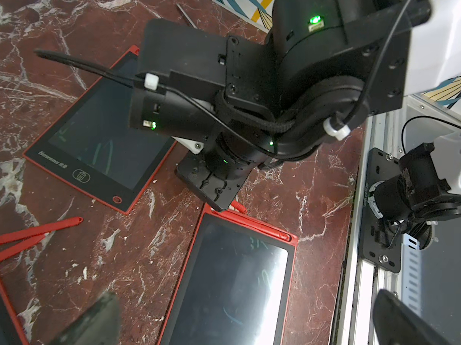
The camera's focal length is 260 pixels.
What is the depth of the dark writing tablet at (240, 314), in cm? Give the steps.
Physical span ≈ 14.0 cm
Edge pixels: (175, 293), (282, 329)
Span in pixels = √((282 - 175)² + (329 - 293)²) = 113 px
Depth = focal length · physical span / span in pixels = 260 · 14.0 / 113 = 32.2 cm
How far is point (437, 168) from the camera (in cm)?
32.6
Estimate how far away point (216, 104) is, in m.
0.164
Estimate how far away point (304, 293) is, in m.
0.353
